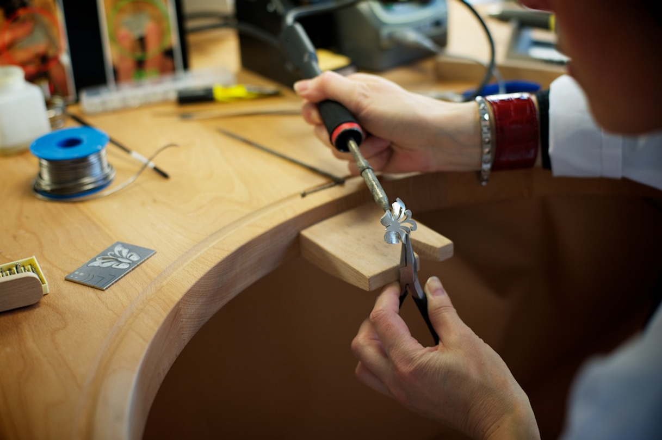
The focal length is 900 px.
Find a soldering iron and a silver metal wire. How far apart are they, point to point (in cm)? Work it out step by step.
Soldering iron: at (328, 107), depth ≈ 74.4 cm
Silver metal wire: at (81, 178), depth ≈ 72.0 cm
Offset across the image ≈ 20.5 cm
Depth offset = 74.4 - 72.0 = 2.4 cm
Distance = √(offset across the image² + depth offset²) = √(20.5² + 2.4²) = 20.6 cm
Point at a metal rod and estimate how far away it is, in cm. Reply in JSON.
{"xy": [284, 156], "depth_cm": 77.6}
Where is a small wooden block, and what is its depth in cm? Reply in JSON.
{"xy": [366, 247], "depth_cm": 67.2}
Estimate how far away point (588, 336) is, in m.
1.013
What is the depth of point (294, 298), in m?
0.761
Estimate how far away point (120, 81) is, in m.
0.924
